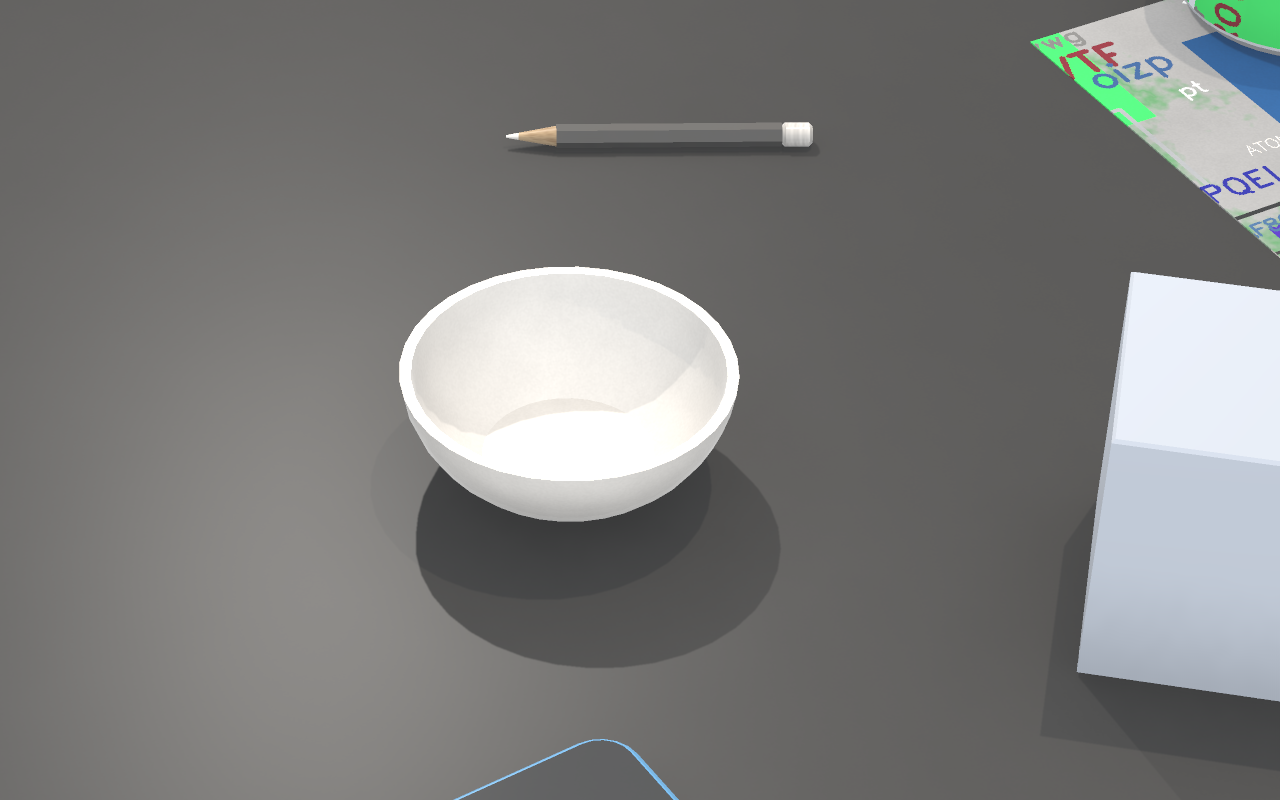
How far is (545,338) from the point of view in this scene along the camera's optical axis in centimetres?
87.3

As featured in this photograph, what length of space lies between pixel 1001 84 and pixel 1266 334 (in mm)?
232

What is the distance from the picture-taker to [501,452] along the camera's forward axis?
2.803 ft

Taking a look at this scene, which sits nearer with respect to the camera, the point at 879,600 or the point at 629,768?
the point at 629,768

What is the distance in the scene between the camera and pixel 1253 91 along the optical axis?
3.276 feet

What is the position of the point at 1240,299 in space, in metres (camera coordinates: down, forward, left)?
(-0.024, 0.796, -0.146)

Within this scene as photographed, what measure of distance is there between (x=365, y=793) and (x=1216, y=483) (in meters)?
0.210

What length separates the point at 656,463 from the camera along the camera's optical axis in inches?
31.87

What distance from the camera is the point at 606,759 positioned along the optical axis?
2.507 feet

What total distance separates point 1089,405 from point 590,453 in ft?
0.449

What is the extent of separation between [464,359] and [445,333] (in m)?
0.010

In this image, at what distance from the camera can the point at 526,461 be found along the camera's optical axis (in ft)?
2.795

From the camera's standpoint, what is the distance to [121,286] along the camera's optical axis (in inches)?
35.88

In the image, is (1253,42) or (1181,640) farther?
(1253,42)

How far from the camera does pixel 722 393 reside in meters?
0.840

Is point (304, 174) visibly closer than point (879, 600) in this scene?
No

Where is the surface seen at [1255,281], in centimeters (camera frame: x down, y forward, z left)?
(-3.3, 92.6, -17.4)
